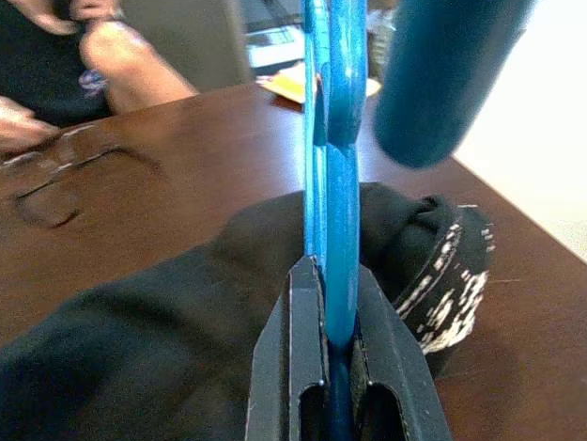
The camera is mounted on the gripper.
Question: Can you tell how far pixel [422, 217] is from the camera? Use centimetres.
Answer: Pixel [422, 217] sits about 17.5 cm away.

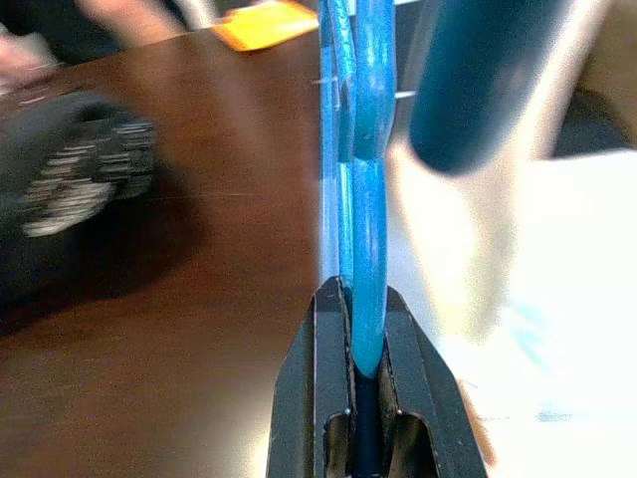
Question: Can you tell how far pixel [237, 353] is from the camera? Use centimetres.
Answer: Pixel [237, 353] sits about 18.7 cm away.

